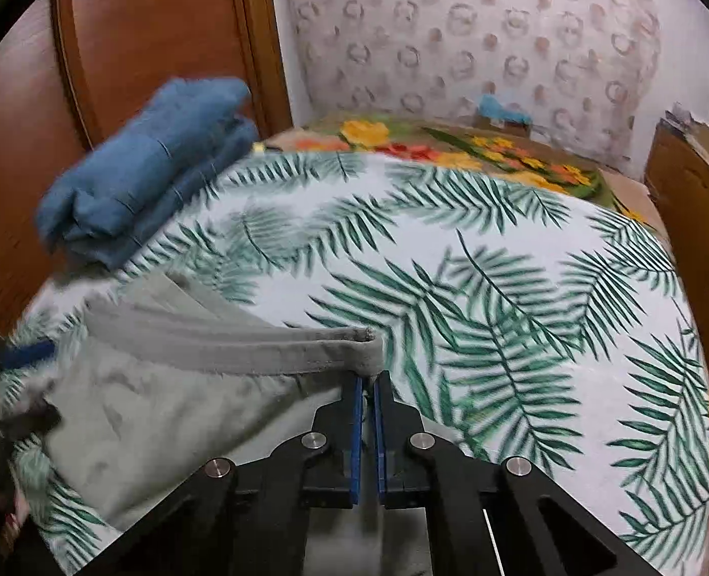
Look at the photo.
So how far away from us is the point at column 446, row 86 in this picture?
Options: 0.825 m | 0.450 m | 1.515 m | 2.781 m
1.515 m
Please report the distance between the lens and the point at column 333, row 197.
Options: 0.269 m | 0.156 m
0.269 m
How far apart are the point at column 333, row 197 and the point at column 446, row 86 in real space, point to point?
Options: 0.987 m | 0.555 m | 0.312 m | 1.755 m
1.755 m
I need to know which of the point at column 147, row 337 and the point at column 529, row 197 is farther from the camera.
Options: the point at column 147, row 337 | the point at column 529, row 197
the point at column 529, row 197
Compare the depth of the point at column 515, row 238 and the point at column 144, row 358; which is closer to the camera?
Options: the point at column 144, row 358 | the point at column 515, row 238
the point at column 144, row 358
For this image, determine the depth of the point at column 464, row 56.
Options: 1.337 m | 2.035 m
1.337 m
